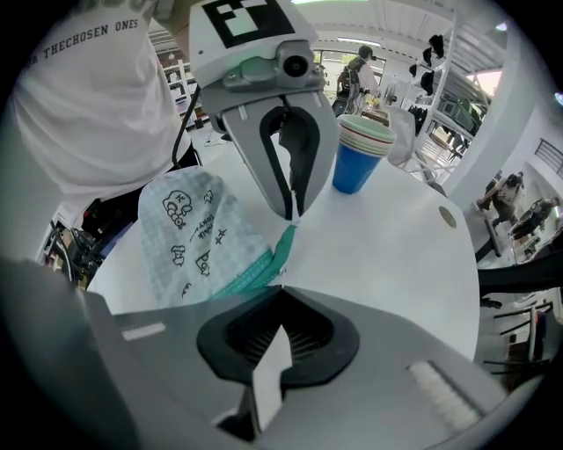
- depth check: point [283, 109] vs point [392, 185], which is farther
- point [392, 185]
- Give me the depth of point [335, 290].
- 0.120 meters
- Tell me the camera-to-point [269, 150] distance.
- 0.100 meters
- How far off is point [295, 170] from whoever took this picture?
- 0.118 meters
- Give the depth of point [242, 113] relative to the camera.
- 0.086 meters
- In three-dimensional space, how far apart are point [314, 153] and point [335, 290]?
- 0.131 meters
